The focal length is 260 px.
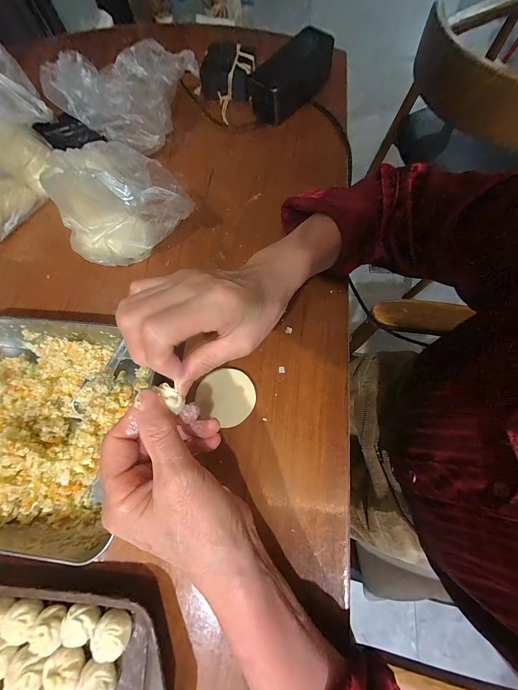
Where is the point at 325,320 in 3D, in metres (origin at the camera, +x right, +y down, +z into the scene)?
(0.077, -0.028, 0.303)

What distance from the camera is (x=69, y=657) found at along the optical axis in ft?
0.67

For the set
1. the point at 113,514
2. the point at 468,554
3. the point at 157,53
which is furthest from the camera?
the point at 157,53

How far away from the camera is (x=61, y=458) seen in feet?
0.81

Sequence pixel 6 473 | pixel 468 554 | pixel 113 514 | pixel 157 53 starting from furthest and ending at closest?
1. pixel 157 53
2. pixel 6 473
3. pixel 468 554
4. pixel 113 514

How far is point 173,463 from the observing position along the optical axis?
6.24 inches

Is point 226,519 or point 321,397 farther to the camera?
point 321,397

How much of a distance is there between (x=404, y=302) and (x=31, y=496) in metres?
0.57

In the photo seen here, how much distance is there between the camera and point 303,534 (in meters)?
0.24

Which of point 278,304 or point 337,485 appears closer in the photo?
point 278,304

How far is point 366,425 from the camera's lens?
473 millimetres

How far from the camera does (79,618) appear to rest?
209mm

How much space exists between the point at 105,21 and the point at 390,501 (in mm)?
1914

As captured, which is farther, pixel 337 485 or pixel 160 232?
pixel 160 232

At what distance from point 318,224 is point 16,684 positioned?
0.45 metres

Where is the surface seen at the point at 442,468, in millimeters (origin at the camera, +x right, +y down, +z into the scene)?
(162, 109, 231)

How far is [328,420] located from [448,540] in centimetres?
13.3

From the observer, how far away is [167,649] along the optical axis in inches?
8.15

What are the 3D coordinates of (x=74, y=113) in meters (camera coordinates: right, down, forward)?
(-0.227, -0.285, 0.320)

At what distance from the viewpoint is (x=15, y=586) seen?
21.9 cm

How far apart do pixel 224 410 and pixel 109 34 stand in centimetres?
81.2

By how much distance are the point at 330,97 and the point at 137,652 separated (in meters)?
0.84

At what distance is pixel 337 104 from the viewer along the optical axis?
1.771 feet
